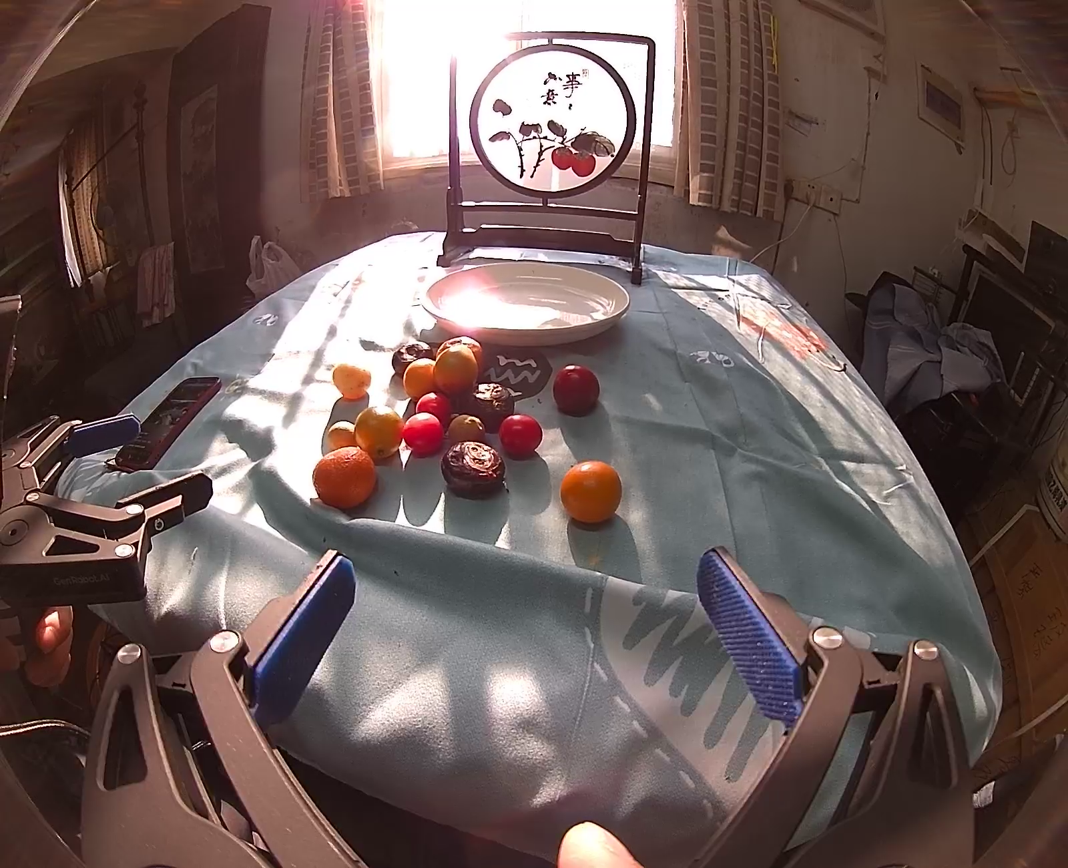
Can you tell me if the smooth orange near 380,426 is right or left of the phone in this shot? -> Right.
Compared with the smooth orange near 380,426, is the smaller orange fruit near 591,489 on the right or the left in the picture? -> Right.
Based on the image, is the smaller orange fruit near 591,489 more than 56 mm across? Reply YES or NO. -> NO.
Which side of the image would the phone move toward on its way to the blue cloth near 524,673, the left or the right? -> Right.
Given that the phone won't move, must the white plate near 528,302 go left or right to reach it? -> Left.
quick one: in the image, would the phone go down or up to get to the blue cloth near 524,673? -> Down.
